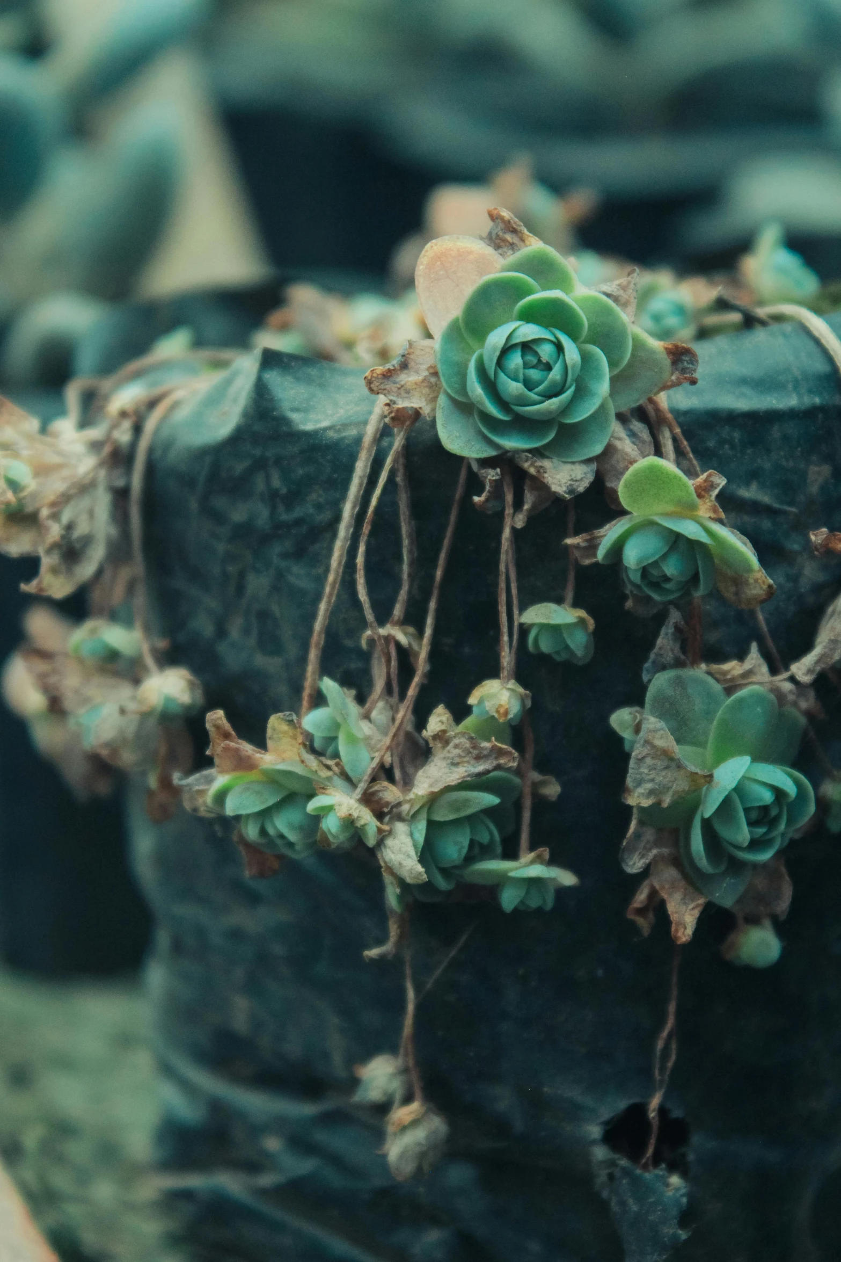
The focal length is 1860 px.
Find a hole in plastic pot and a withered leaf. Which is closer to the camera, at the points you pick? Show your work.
Hole in plastic pot: pixel (638, 1132), depth ≈ 37.1 cm
Withered leaf: pixel (462, 763), depth ≈ 32.5 cm
Compare the depths: 32.5 < 37.1
Answer: withered leaf
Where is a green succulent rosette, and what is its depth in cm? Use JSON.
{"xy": [737, 784], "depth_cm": 32.2}
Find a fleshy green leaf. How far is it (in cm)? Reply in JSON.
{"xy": [641, 371], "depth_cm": 32.6}
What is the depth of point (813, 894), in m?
0.361
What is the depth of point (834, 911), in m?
0.365
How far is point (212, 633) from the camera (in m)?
0.379
